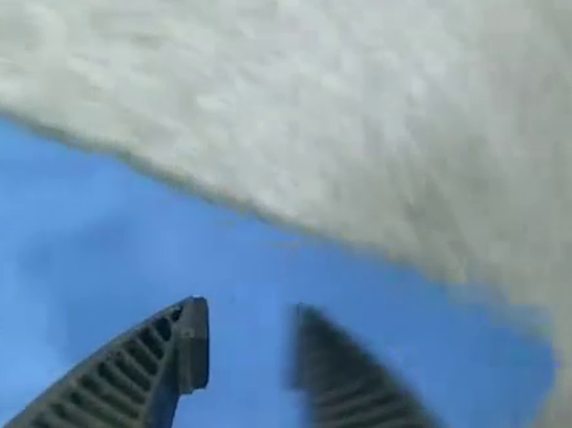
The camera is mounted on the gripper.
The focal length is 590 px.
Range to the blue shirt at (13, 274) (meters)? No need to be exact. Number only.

0.19

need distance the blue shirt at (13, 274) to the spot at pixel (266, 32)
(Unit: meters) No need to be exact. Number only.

0.11

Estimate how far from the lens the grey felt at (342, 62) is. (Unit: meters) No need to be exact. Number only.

0.20

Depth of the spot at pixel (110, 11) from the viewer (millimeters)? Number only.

187

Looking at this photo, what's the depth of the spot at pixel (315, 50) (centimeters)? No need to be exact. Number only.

19

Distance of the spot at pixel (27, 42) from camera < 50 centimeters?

Yes

